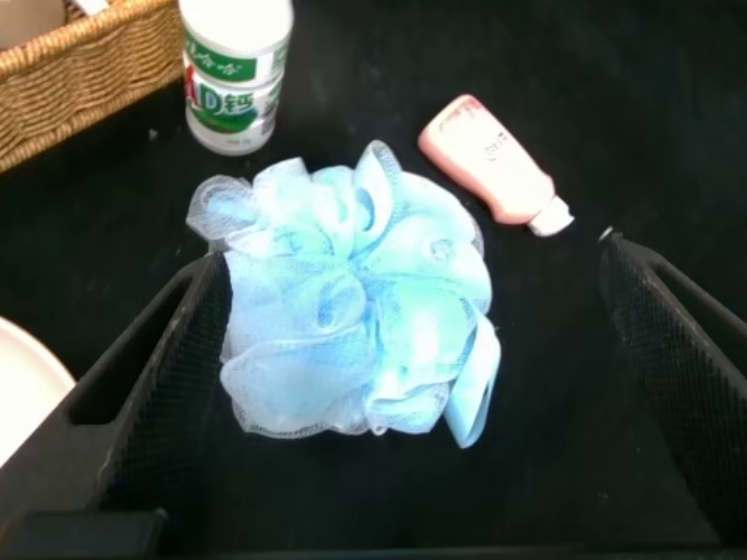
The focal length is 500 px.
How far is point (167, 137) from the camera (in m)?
0.30
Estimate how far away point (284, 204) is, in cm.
20.9
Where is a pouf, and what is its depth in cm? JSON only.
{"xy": [352, 311], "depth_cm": 19.6}
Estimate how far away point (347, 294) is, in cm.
19.8
